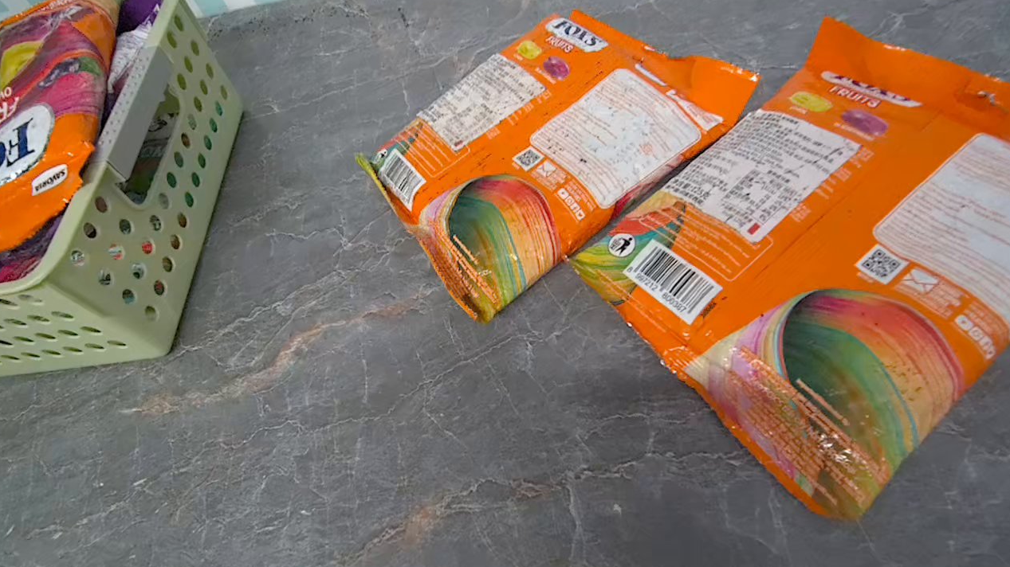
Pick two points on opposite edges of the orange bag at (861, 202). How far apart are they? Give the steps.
True size ≈ 12.9 cm
Edges: (767, 104), (1003, 348)
Size in the image = √((1003 − 767)² + (348 − 104)²) = 339 px
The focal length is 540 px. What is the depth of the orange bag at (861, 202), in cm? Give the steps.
Depth = focal length × true size / size in the image = 540 × 12.9 / 339 = 20.5 cm
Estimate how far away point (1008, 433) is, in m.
0.18
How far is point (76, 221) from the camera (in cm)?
23.8
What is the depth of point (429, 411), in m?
0.25
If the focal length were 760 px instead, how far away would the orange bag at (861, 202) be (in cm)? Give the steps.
Depth = focal length × true size / size in the image = 760 × 12.9 / 339 = 28.9 cm
